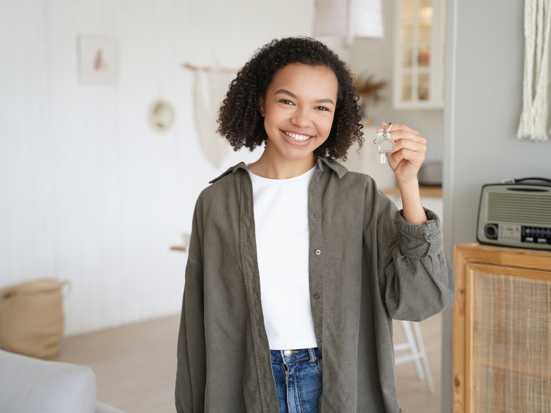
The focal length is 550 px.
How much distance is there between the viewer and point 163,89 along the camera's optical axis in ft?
15.5

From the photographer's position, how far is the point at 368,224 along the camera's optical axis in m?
1.32

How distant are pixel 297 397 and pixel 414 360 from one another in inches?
86.0

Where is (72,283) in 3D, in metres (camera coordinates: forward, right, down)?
(4.26, -1.58, 0.60)

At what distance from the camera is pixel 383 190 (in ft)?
18.7

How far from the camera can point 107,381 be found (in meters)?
3.39

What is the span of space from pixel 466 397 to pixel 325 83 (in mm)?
1247

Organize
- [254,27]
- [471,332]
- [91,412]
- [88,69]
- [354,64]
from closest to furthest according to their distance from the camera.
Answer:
1. [91,412]
2. [471,332]
3. [88,69]
4. [254,27]
5. [354,64]

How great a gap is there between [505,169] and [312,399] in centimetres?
123

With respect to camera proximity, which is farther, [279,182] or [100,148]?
[100,148]

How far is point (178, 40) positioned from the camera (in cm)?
479

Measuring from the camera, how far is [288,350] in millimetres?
1303

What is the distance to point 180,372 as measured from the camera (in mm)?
1502

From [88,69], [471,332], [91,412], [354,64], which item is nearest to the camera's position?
[91,412]

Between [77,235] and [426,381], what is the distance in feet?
9.09

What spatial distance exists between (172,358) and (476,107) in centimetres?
265

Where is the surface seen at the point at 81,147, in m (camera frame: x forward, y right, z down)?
(4.26, -1.51, -0.46)

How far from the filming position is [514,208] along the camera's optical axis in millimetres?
1877

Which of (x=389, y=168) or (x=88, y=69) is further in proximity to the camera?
(x=389, y=168)

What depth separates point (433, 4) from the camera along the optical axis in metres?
5.15

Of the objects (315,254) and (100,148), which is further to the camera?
(100,148)

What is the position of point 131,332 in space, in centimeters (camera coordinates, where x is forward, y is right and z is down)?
(438, -116, 101)

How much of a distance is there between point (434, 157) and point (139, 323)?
3560 mm
